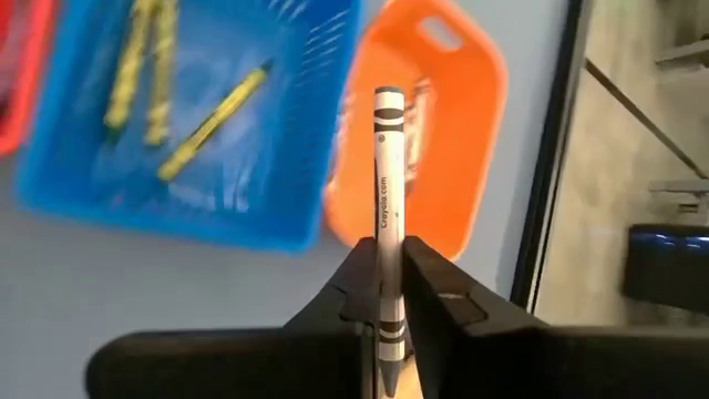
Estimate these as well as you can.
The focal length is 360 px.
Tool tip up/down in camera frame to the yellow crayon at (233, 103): Up.
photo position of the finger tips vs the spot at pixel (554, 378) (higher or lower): Higher.
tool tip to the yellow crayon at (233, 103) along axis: 4.3 inches.
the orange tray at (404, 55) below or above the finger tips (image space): Above.
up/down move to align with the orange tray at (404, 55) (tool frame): Up: 2.4 inches.
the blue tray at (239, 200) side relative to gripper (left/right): Left.
